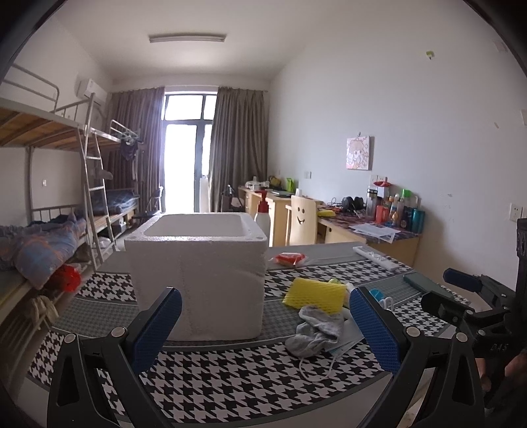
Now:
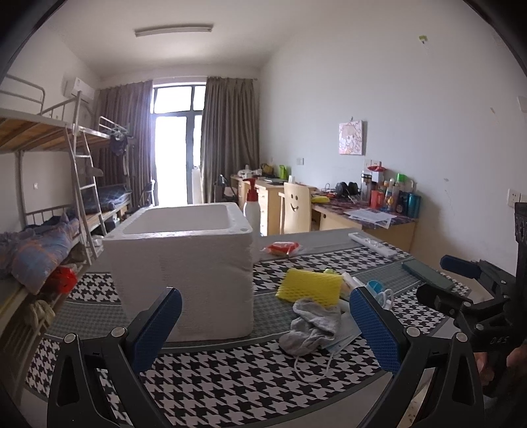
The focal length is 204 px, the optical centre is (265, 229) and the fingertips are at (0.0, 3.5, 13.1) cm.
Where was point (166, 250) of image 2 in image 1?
[186, 253]
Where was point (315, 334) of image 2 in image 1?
[319, 337]
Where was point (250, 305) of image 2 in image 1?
[261, 308]
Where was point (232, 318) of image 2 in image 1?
[243, 320]
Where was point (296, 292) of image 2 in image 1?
[302, 299]
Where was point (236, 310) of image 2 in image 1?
[247, 313]
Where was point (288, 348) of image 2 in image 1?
[294, 350]
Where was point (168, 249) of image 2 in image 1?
[189, 252]
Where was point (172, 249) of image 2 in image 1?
[193, 253]
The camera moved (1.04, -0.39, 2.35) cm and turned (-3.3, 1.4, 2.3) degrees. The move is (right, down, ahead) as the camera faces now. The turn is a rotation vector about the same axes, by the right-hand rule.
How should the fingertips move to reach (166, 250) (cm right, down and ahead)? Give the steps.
Same point in image 1: (186, 253)
Lens distortion: too large to triangulate
Estimated depth ≈ 19.4 cm
Right of the camera ≈ -10.4 cm
Down from the camera ≈ 2.1 cm
Offset = (right, down, depth) − fingertips = (-10.4, 2.1, 19.4) − (0.0, 3.5, 13.1) = (-10.4, -1.4, 6.3) cm
Would closing now pinch that exact spot? no
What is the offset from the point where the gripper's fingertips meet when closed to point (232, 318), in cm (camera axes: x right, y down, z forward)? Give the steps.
Same point in image 1: (243, 320)
Lens distortion: small
Without the rotation = (243, 320) rotated by (3.3, -1.4, -2.3) degrees = (242, 307)
Shift in y = 307 − 318 = -11 px
Pixels from centre = 307 − 229 = 78 px
Depth = (focal length × move down − pixels from centre × move ahead) ÷ shift = (204 × (-0.39) − 78 × 2.35) ÷ (-11) = (-79.56 − 183.3) ÷ (-11) = -262.86 ÷ (-11) = 23.9 cm
Right of the camera ≈ -4.2 cm
Down from the camera ≈ 11.4 cm
Offset = (right, down, depth) − fingertips = (-4.2, 11.4, 23.9) − (0.0, 3.5, 13.1) = (-4.2, 7.9, 10.8) cm
Would closing now pinch that exact spot? no
